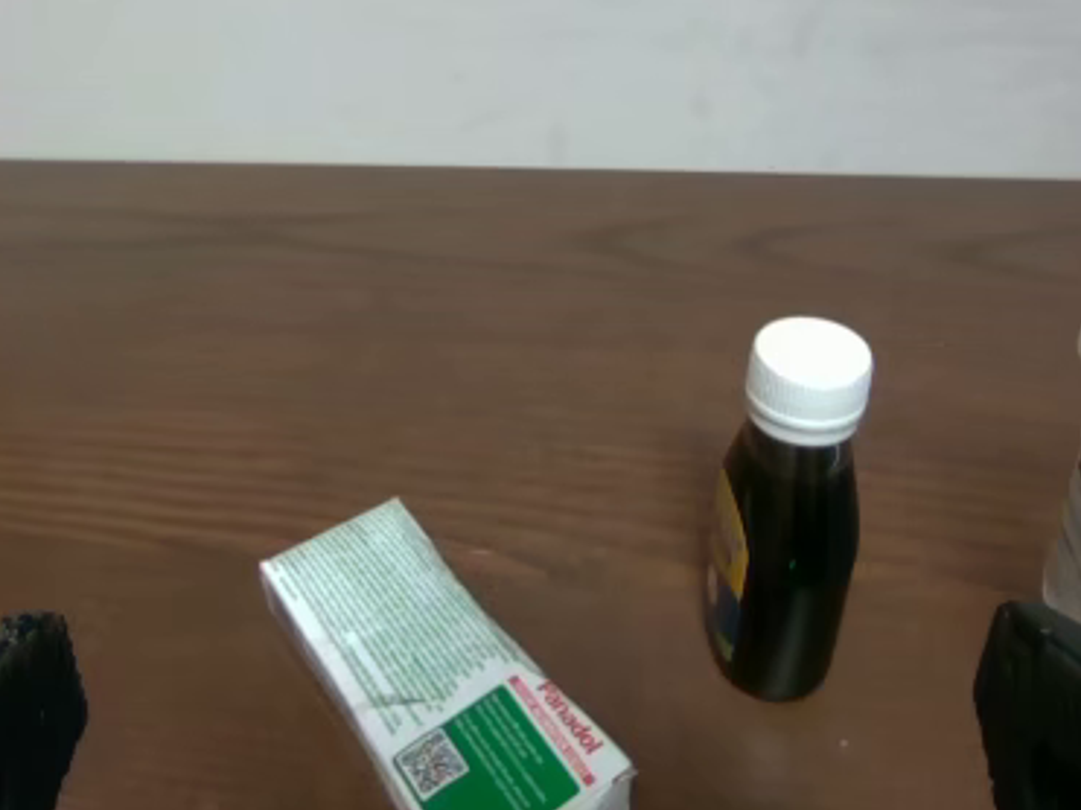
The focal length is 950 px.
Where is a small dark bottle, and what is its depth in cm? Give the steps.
Pixel: (785, 511)
Opposite edges: (715, 493), (858, 522)
Size in the image = sqrt((858 - 715)**2 + (522 - 493)**2) = 146 px
Real size ~ 3.7 cm
Distance = focal length * real size / size in the image = 950 * 3.7 / 146 = 24.1 cm
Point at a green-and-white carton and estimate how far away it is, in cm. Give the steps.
Pixel: (502, 767)
Opposite edges: (362, 740), (515, 644)
Size in the image = sqrt((515 - 362)**2 + (740 - 644)**2) = 181 px
Real size ~ 4.6 cm
Distance = focal length * real size / size in the image = 950 * 4.6 / 181 = 24.1 cm
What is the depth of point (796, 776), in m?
0.26
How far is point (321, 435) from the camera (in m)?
0.39
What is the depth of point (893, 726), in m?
0.27
